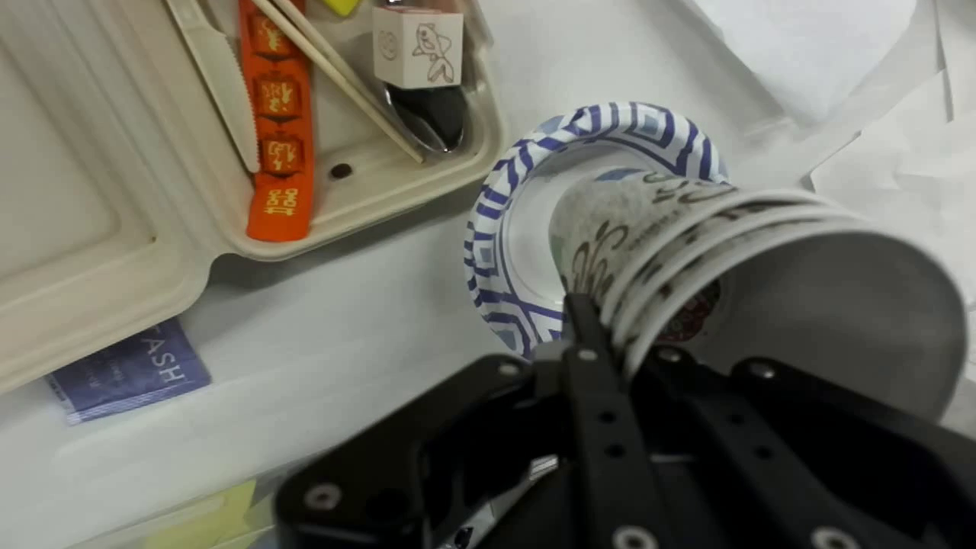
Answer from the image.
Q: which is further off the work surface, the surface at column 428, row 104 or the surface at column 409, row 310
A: the surface at column 428, row 104
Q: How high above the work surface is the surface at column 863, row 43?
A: about 0.8 inches
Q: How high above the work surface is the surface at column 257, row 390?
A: about 0.0 inches
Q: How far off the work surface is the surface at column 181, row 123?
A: about 1.1 inches
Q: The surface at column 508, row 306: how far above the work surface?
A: about 1.4 inches
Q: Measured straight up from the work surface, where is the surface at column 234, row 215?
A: about 1.1 inches
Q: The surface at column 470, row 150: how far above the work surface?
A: about 0.8 inches
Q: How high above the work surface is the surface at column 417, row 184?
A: about 1.0 inches
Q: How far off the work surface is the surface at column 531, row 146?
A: about 1.6 inches
